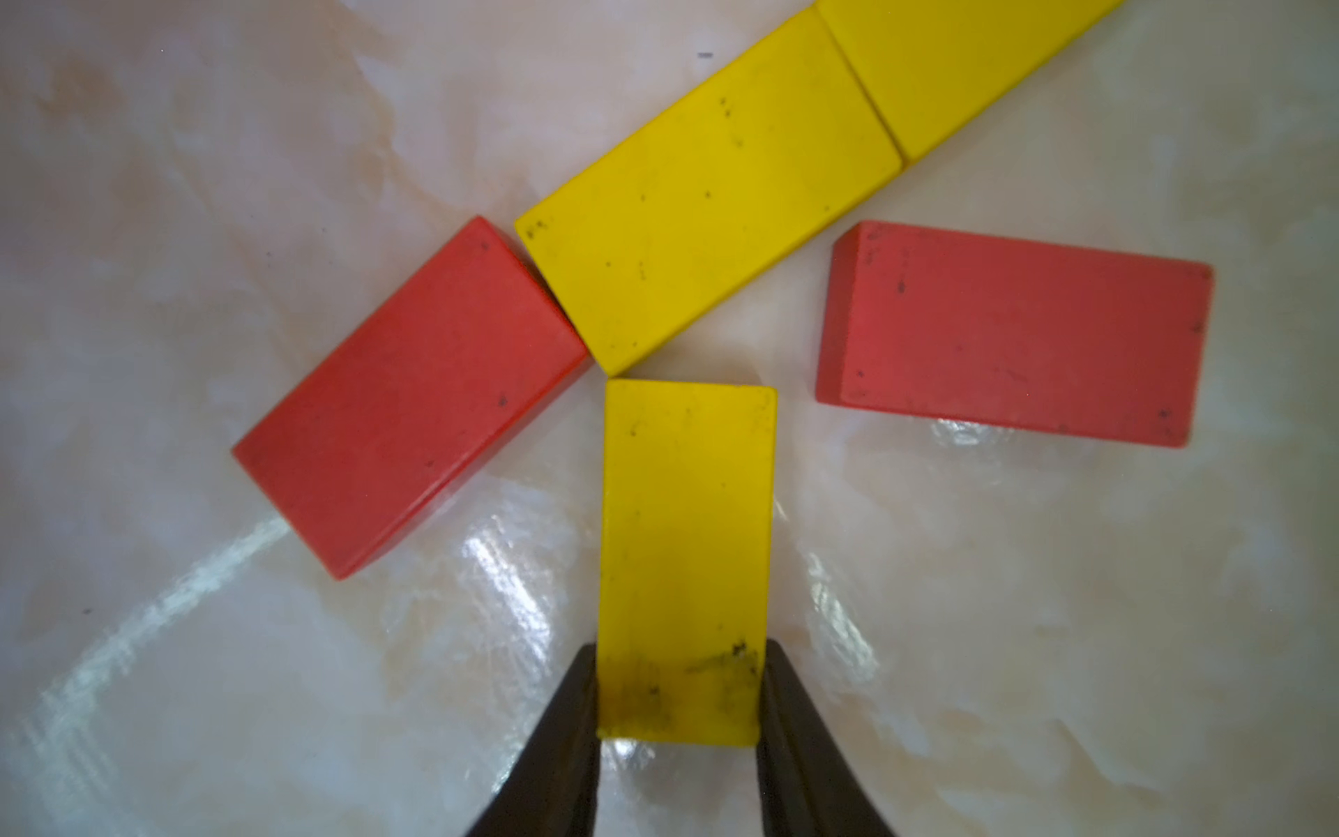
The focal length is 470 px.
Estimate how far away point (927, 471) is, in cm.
9.8
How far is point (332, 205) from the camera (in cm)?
9.4
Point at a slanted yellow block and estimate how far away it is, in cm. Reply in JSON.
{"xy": [687, 521], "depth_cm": 8.3}
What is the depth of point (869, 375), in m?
0.082
